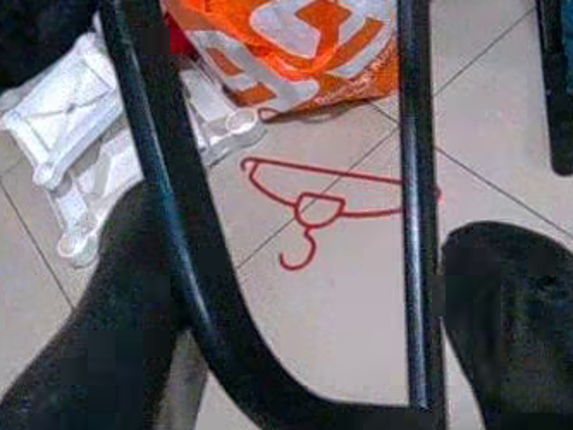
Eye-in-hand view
Input: How far off is the spot at pixel [539, 112] from whoever took this picture, in centimetres? No need to be exact. Say it as you would aloud.
Output: Ninety-seven centimetres
Input: farther from camera: the spot at pixel [193, 49] or the spot at pixel [284, 12]?
Output: The spot at pixel [193, 49]
Input: The spot at pixel [50, 253] closer than 70 centimetres to the lens?
Output: No
